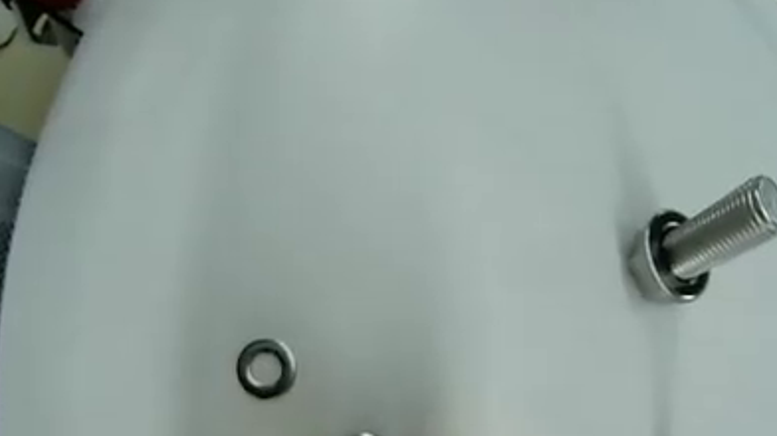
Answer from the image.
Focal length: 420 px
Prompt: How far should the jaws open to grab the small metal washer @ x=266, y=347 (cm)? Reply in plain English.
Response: The span of the small metal washer @ x=266, y=347 from edge to edge is 1.9 centimeters.

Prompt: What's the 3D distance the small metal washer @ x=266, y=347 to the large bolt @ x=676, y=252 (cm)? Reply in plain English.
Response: Measured in 3D, the distance from the small metal washer @ x=266, y=347 to the large bolt @ x=676, y=252 is 14.1 centimeters.

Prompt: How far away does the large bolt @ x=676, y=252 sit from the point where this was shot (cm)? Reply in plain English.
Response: Seen from the camera, the large bolt @ x=676, y=252 lies at a depth of 11.2 centimeters.

